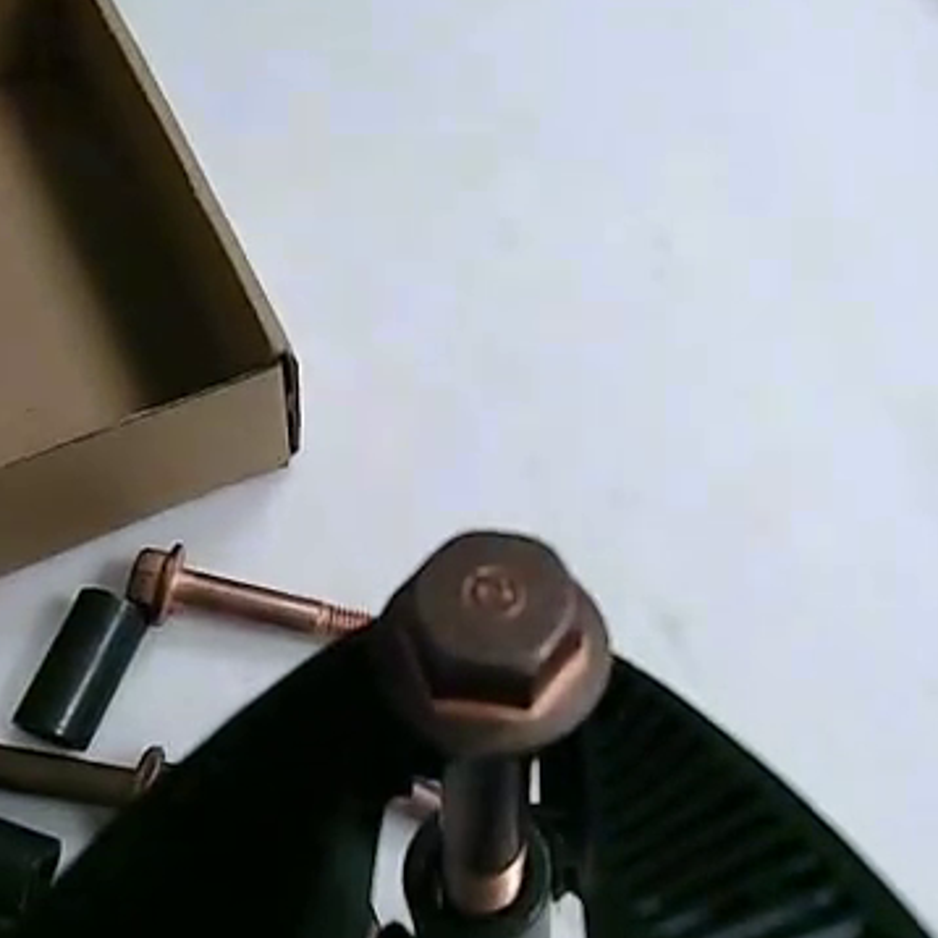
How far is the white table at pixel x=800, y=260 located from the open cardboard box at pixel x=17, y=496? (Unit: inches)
9.7

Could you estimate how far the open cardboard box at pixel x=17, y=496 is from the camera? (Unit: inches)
10.4

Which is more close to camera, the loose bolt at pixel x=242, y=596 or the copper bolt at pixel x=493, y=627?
copper bolt

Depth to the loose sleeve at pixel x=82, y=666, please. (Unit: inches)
10.7

